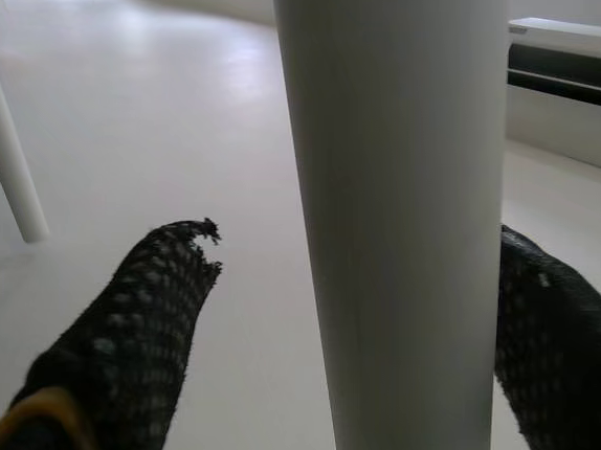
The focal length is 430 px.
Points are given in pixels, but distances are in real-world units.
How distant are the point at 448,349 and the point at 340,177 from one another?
0.035m

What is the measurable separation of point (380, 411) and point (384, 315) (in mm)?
20

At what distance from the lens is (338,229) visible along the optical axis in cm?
7.2

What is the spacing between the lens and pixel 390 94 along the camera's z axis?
2.50 inches

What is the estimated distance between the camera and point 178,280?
77 millimetres

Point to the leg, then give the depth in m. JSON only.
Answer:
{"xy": [394, 205], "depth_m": 0.068}

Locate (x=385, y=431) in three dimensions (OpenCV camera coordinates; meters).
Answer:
(0.016, 0.039, 0.081)

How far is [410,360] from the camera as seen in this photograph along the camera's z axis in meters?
0.075

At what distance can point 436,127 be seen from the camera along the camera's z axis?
0.063m

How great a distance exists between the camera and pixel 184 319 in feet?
0.250

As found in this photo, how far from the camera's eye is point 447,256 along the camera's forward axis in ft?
0.223

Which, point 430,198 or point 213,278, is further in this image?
point 213,278

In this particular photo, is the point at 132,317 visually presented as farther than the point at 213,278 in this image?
No

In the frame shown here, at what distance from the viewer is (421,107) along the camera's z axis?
0.063 m

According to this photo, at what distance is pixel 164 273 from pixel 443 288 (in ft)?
0.155

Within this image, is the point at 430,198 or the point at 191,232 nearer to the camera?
the point at 430,198

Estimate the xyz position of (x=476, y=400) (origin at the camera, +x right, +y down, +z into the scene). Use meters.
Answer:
(0.032, 0.032, 0.078)

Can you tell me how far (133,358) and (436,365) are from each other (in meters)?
0.049
